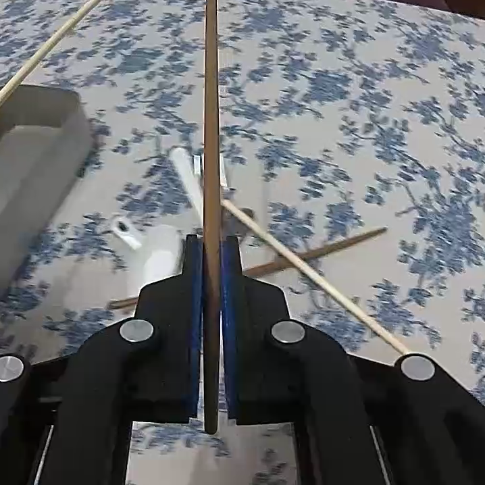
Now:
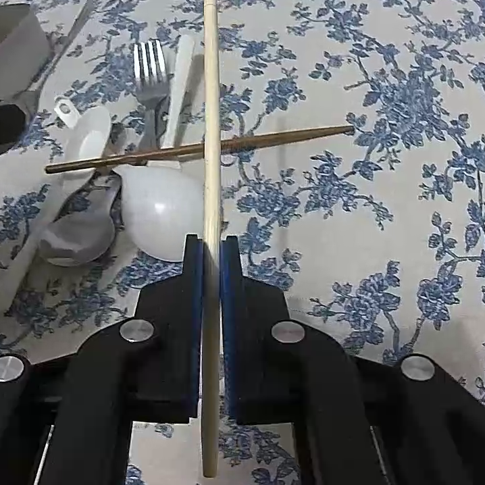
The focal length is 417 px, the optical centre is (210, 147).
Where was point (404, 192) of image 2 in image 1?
[449, 316]
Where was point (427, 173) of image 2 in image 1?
[467, 297]
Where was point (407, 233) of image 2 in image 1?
[453, 352]
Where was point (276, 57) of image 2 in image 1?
[332, 178]
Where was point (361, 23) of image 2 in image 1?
[404, 142]
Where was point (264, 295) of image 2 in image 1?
on the gripper
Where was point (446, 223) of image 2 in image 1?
[483, 341]
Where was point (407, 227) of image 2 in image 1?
[453, 347]
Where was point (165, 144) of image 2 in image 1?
hidden
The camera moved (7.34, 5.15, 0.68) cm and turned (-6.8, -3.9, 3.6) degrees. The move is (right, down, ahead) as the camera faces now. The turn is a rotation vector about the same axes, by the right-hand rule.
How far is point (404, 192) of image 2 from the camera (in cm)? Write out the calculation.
Match in image 1: (449, 316)
Lens distortion: too large to triangulate
Estimated depth ≈ 23.2 cm
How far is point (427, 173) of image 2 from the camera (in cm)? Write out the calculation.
Match in image 1: (467, 297)
Lens distortion: too large to triangulate
Estimated depth ≈ 23.7 cm
